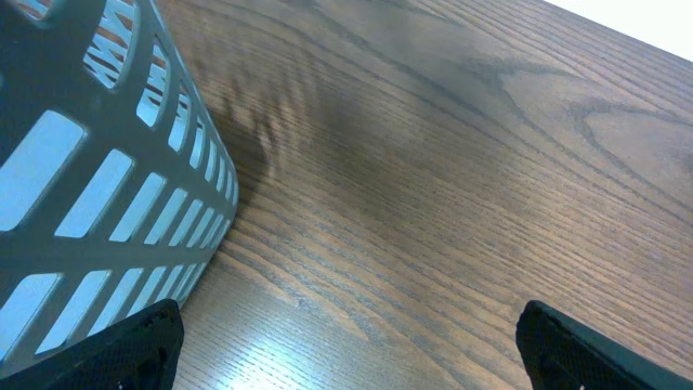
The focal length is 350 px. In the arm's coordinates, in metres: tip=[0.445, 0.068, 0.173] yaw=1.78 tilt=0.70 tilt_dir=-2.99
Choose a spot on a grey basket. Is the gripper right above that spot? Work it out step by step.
Grey basket: pixel (119, 184)
Going straight down, the gripper lands at: (333, 297)
Gap right in the image ≈ -0.065 m
Gap up in the image ≈ 0.035 m
Image right, in the arm's axes = (cos(yaw), sin(yaw)) = (cos(1.78), sin(1.78)) = (-0.208, 0.978)
Image up, in the arm's axes = (-sin(yaw), cos(yaw)) = (-0.978, -0.208)
Move = gap right × image right + gap up × image up = -0.065 × (-0.208, 0.978) + 0.035 × (-0.978, -0.208) = (-0.021, -0.071) m
Target = tip + move = (0.445, 0.068) + (-0.021, -0.071) = (0.424, -0.003) m
Length of the move = √((-0.021)² + (-0.071)²) = 0.074 m
Lined up (within 0.02 m)? 0.074 ≥ 0.02, so no
